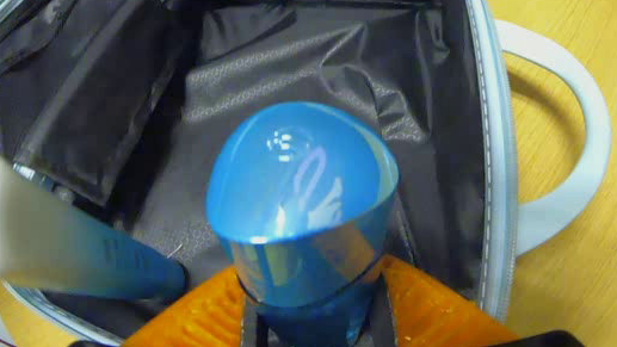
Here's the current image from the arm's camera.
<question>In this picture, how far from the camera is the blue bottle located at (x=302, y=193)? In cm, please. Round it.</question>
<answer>~8 centimeters</answer>
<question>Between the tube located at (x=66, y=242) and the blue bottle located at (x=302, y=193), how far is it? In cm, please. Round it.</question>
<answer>~10 centimeters</answer>
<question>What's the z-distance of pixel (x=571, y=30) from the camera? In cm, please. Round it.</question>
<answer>~25 centimeters</answer>
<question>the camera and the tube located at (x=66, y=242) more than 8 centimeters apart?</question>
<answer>yes</answer>
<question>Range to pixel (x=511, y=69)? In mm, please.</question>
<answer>~245 millimeters</answer>
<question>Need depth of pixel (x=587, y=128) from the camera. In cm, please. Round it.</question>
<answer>~16 centimeters</answer>
